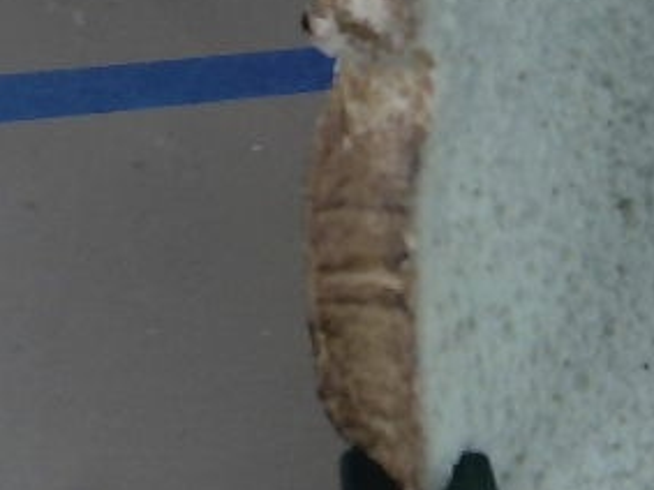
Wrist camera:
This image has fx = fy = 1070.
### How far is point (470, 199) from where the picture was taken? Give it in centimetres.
14.6

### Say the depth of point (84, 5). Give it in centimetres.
21.9

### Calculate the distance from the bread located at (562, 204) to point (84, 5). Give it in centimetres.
11.4

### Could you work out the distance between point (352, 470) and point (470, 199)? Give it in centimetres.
4.2

